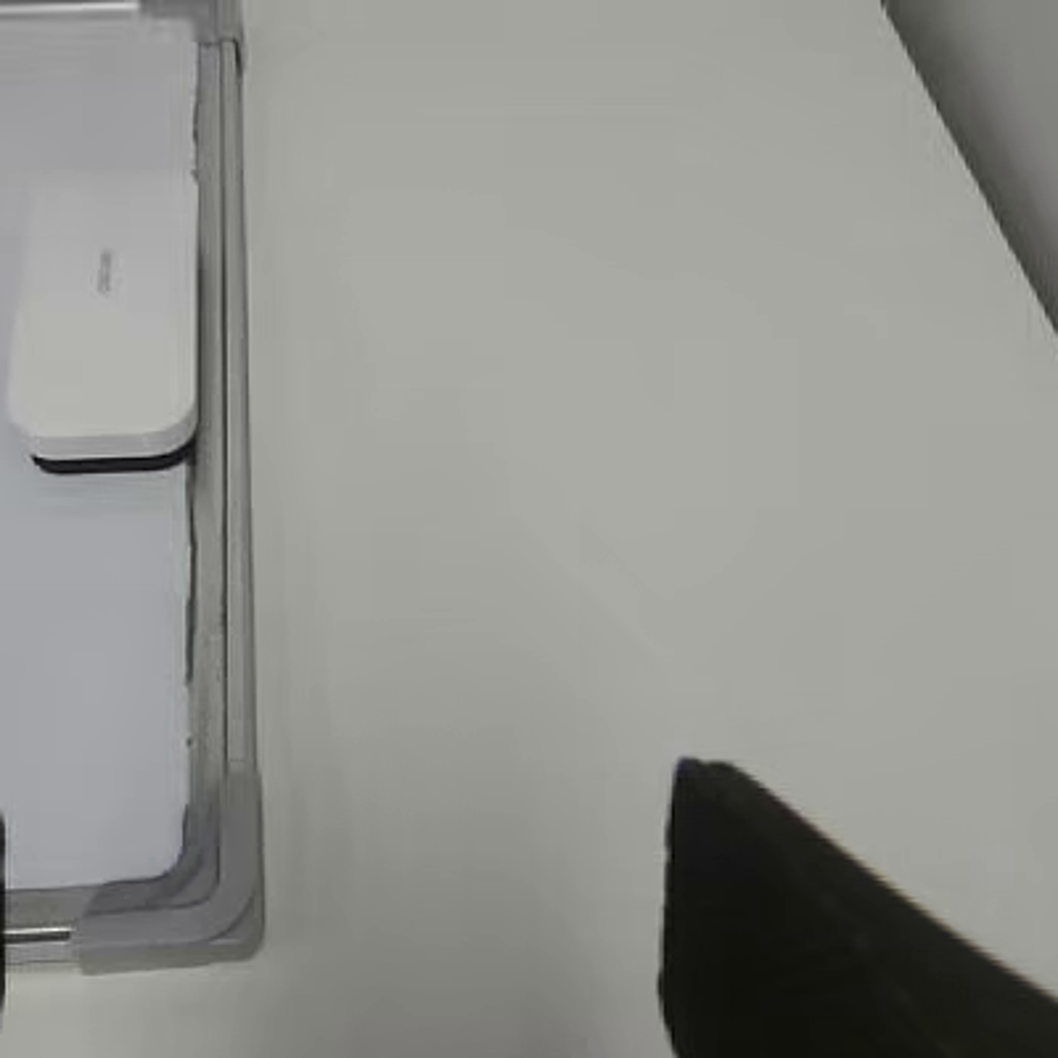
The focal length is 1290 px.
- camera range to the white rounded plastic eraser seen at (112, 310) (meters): 0.433
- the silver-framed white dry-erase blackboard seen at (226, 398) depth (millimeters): 447
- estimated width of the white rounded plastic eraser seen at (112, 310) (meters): 0.060
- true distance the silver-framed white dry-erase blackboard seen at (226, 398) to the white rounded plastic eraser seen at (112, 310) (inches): 1.9
